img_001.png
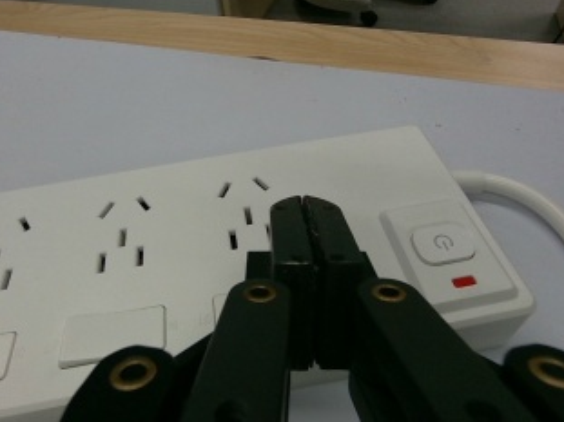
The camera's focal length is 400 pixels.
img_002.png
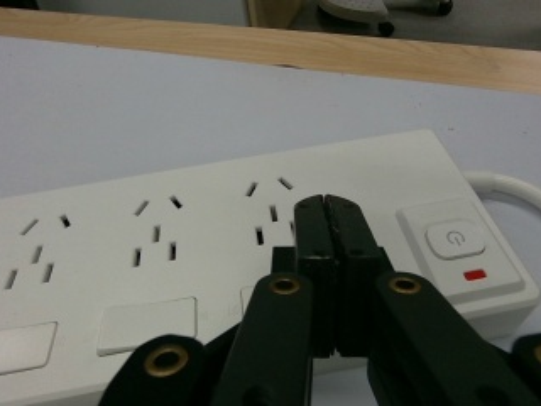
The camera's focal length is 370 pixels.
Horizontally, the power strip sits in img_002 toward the left.
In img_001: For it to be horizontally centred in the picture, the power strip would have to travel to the right.
